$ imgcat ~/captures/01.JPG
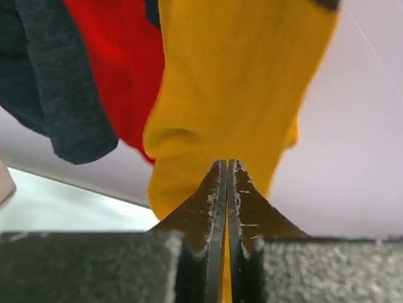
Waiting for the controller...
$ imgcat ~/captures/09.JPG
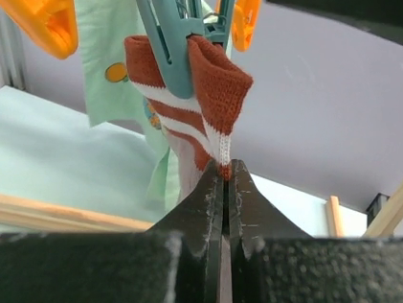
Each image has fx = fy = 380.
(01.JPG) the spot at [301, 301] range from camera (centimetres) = 3.1
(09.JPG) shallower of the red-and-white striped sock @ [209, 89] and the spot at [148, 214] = red-and-white striped sock @ [209, 89]
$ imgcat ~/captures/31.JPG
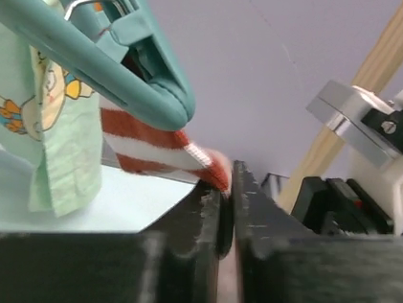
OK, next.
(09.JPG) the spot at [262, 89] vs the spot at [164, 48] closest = spot at [164, 48]
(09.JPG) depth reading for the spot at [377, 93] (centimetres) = 52.7
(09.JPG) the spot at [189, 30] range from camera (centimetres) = 13.2
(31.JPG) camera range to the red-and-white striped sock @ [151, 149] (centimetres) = 12.4
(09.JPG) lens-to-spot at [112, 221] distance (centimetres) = 50.7
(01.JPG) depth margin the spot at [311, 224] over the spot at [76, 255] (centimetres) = 41.1
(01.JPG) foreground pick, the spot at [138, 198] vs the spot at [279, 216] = spot at [279, 216]
